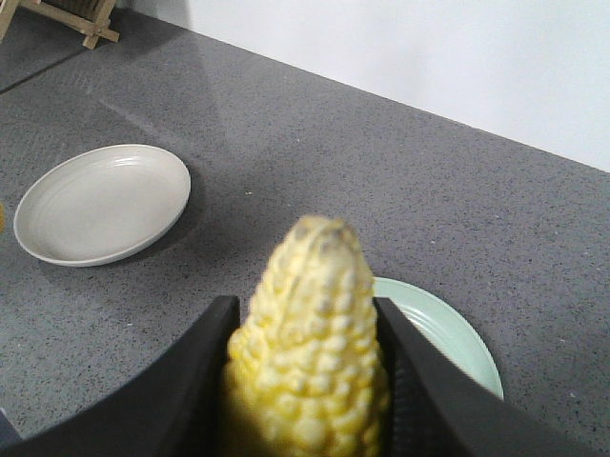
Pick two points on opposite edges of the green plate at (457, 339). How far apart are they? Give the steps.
Physical size ~ 12.0 cm
Edge pixels: (387, 278), (499, 376)
Size in pixels = sqrt((499 - 387)**2 + (376 - 278)**2) = 149 px
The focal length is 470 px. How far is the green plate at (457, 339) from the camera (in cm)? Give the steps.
Depth = focal length * physical size / size in pixels = 470 * 12.0 / 149 = 37.9 cm
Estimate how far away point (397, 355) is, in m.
0.090
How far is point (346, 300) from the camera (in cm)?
8.6
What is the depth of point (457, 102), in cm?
62.7
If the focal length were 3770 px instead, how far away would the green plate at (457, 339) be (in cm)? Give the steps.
Depth = focal length * physical size / size in pixels = 3770 * 12.0 / 149 = 303.6 cm
